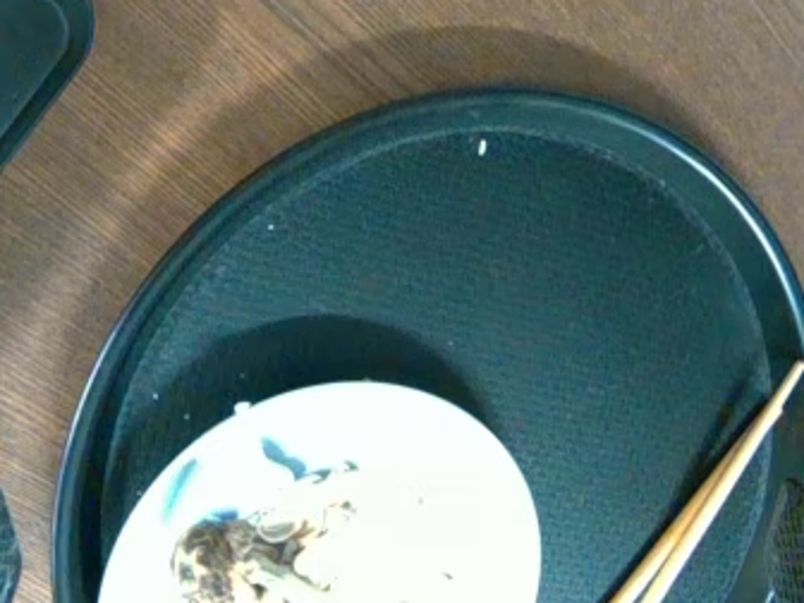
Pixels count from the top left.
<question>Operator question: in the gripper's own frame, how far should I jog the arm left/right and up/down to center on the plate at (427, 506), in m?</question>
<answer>Right: 0.011 metres, down: 0.181 metres.</answer>
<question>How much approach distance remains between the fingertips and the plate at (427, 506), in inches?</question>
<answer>7.4 inches.</answer>
